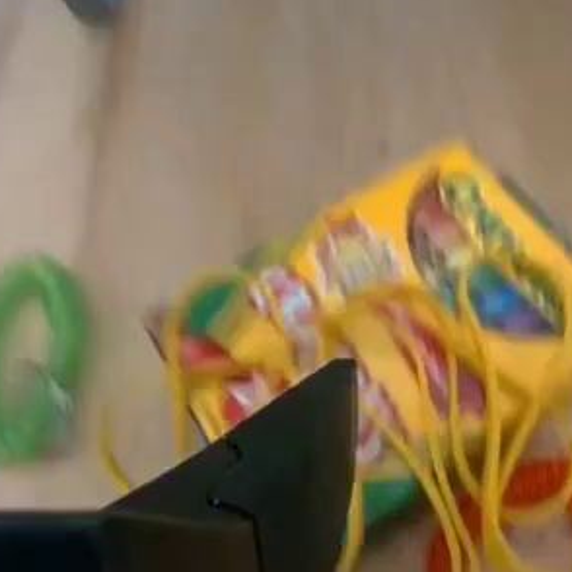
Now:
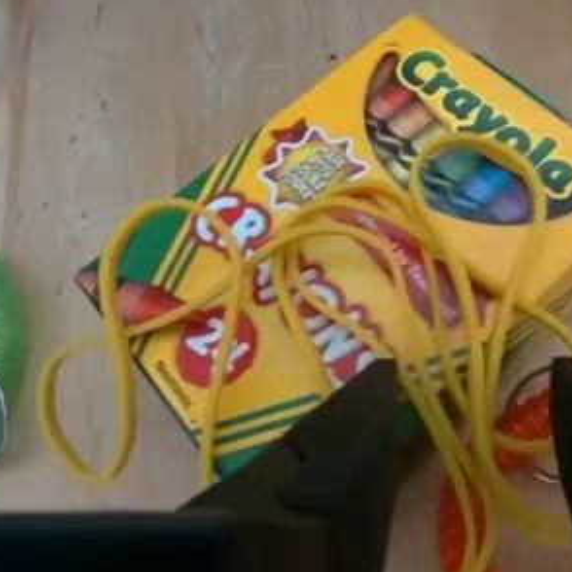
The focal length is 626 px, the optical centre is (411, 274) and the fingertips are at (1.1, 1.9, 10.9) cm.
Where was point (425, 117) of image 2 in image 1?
[457, 232]
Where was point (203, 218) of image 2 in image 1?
[257, 287]
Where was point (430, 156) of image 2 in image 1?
[459, 270]
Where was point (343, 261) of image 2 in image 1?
[374, 347]
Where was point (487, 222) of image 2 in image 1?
[499, 332]
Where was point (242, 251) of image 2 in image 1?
[289, 323]
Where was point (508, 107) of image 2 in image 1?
[525, 235]
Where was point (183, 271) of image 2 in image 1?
[236, 330]
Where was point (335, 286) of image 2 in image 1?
[364, 367]
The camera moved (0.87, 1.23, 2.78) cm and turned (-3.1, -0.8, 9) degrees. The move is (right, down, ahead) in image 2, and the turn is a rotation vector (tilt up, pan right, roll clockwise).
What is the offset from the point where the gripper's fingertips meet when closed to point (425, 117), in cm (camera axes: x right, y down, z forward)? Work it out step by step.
In image 1: (457, 232)
Lens distortion: small
Without the rotation = (457, 232) rotated by (3.1, 0.8, -9) degrees = (456, 190)
Shift in y = 190 - 117 = 73 px
Pixels from centre = 190 - 274 = -84 px
Depth = (focal length * move down - pixels from centre * move ahead) / shift = (626 * 1.23 - (-84) * 2.78) / 73 = (769.98 - (-233.52)) / 73 = 1003.5 / 73 = 13.7 cm
Right of the camera = (x - centre x) * depth / focal length = (425 - 411) * 13.7 / 626 = 0.3 cm
Down from the camera = (y - centre y) * depth / focal length = (117 - 274) * 13.7 / 626 = -3.4 cm
From the fingertips = (right, down, depth) - fingertips = (0.3, -3.4, 13.7) - (1.1, 1.9, 10.9) = (-0.8, -5.3, 2.8) cm
Between the fingers? no
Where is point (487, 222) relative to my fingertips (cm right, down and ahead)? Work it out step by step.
In image 1: (499, 332)
Lens distortion: small
Without the rotation = (499, 332) rotated by (3.1, 0.8, -9) degrees = (513, 283)
Shift in y = 283 - 222 = 61 px
Pixels from centre = 283 - 274 = 9 px
Depth = (focal length * move down - pixels from centre * move ahead) / shift = (626 * 1.23 - 9 * 2.78) / 61 = (769.98 - 25.02) / 61 = 744.96 / 61 = 12.2 cm
Right of the camera = (x - centre x) * depth / focal length = (487 - 411) * 12.2 / 626 = 1.5 cm
Down from the camera = (y - centre y) * depth / focal length = (222 - 274) * 12.2 / 626 = -1.0 cm
From the fingertips = (right, down, depth) - fingertips = (1.5, -1.0, 12.2) - (1.1, 1.9, 10.9) = (0.4, -2.9, 1.3) cm
Between the fingers? no
